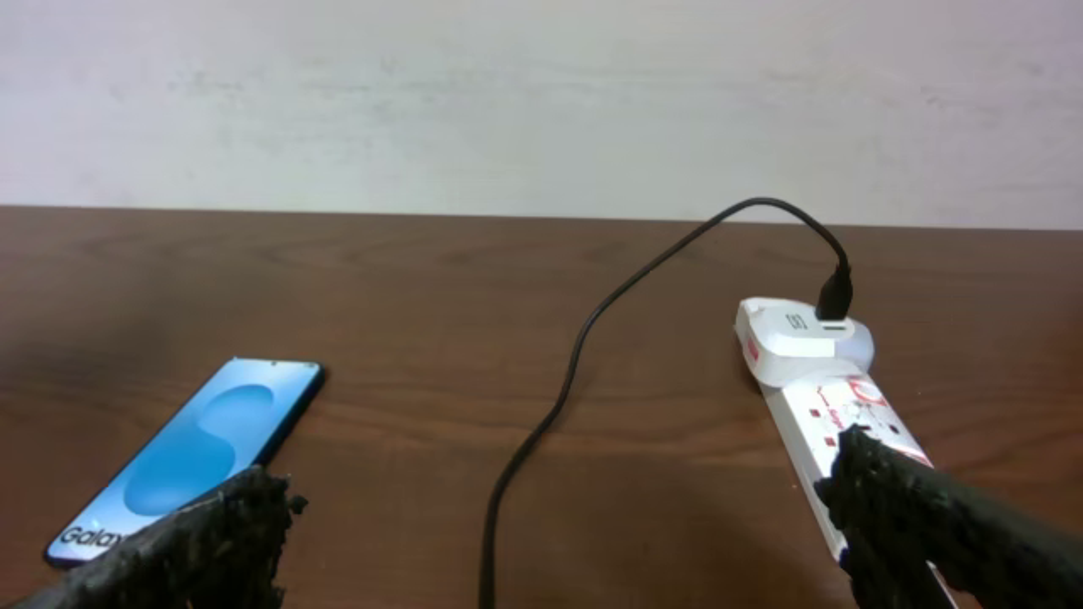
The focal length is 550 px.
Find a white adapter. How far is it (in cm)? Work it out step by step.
Position in the image: (806, 354)
Opposite edges: (780, 434), (879, 390)
Span in pixels = √((879 - 780)² + (434 - 390)²) = 108 px
True span ≈ 6.3 cm
Distance from the camera = focal length · true span / span in pixels = 550 · 6.3 / 108 = 32.1 cm
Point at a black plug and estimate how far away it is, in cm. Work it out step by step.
Position in the image: (836, 293)
Opposite edges: (827, 320), (846, 266)
Span in pixels = √((846 - 827)² + (320 - 266)²) = 57 px
True span ≈ 3.4 cm
Distance from the camera = focal length · true span / span in pixels = 550 · 3.4 / 57 = 32.8 cm
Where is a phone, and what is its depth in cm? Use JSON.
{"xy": [224, 433], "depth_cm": 32.2}
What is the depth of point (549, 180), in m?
0.588
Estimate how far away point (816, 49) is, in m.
0.502
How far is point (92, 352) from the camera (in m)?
0.405
